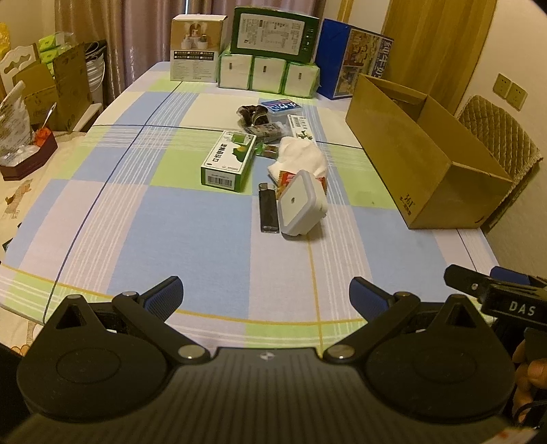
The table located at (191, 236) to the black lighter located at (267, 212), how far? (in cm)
around 9.9 cm

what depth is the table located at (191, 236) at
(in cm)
around 29.2 cm

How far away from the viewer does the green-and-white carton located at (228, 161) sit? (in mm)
around 349 mm

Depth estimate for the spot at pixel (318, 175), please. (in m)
around 0.363 m

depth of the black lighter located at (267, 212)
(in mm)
around 324 mm

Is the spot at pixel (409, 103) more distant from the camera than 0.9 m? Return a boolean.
false

